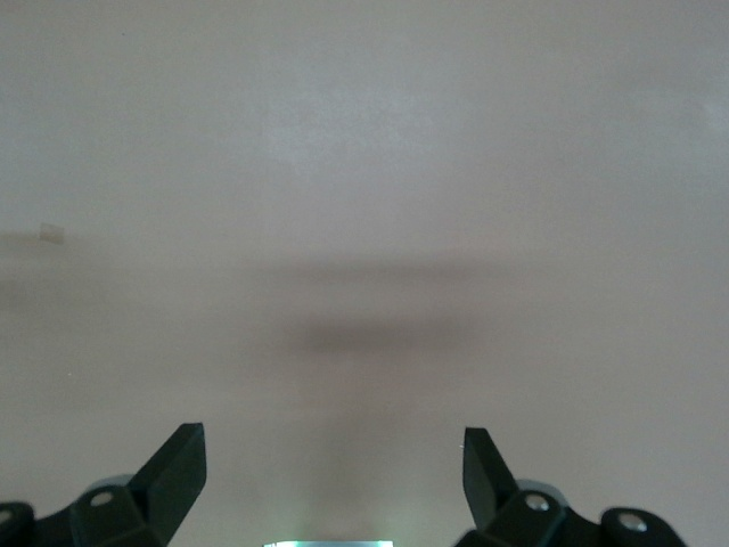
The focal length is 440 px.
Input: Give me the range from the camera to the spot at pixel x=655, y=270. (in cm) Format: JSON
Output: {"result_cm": 58.9}
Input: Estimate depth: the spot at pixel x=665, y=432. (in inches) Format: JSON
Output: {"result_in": 25.1}
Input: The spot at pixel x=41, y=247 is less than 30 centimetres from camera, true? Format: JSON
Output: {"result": false}
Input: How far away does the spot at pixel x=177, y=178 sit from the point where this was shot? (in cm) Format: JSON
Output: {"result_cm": 54.9}
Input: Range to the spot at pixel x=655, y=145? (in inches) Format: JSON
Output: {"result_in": 21.9}
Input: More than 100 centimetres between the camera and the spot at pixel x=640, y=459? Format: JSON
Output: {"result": false}
